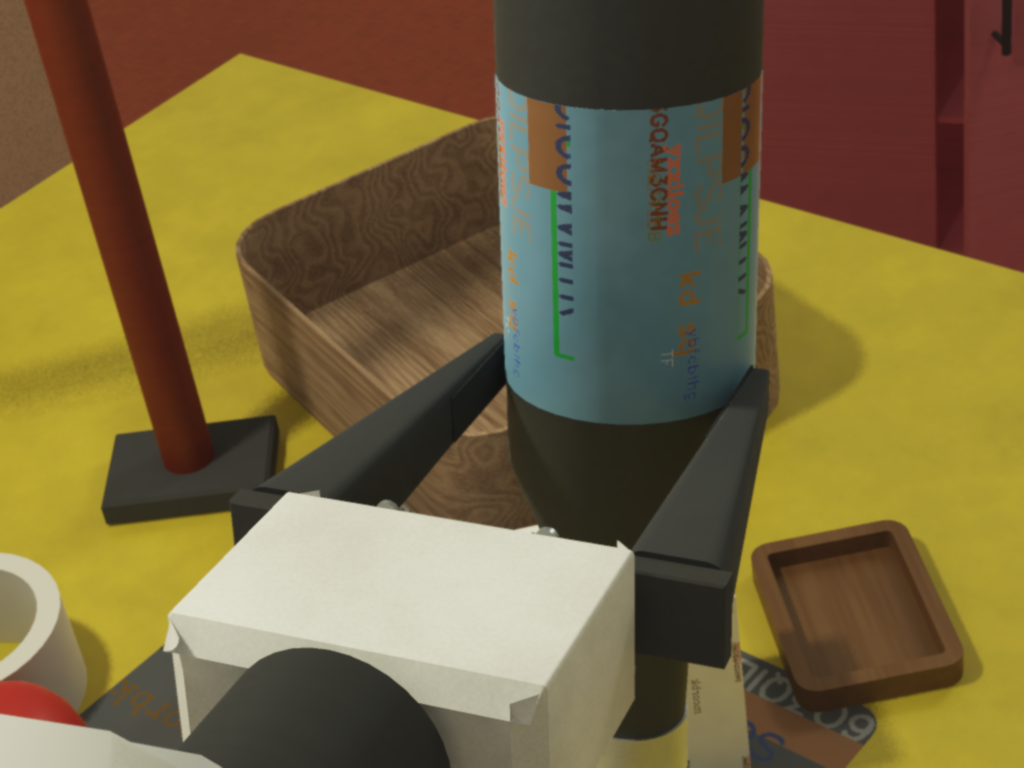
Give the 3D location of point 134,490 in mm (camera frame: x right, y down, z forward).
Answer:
(-190, 54, 1025)

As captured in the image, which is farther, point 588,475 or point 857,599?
point 857,599

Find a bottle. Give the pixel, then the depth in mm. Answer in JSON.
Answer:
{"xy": [625, 270], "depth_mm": 449}

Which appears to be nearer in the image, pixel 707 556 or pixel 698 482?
pixel 707 556

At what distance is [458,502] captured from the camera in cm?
95.9

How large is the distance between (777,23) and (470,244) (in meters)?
1.43

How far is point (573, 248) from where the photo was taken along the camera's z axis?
0.45 meters

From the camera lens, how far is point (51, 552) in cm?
101.9

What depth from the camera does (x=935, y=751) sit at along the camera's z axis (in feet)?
2.76

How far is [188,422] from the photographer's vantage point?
1.01 metres

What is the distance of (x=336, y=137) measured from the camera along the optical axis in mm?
1316

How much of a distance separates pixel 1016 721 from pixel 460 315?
411mm

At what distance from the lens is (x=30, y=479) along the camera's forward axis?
106.9 cm

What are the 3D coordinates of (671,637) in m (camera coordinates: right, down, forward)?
(0.031, 0.049, 0.394)

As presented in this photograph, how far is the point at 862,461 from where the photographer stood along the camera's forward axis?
39.10 inches

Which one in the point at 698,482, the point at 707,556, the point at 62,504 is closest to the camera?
the point at 707,556

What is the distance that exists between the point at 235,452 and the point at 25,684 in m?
0.22

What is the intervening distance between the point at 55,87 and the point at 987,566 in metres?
0.47
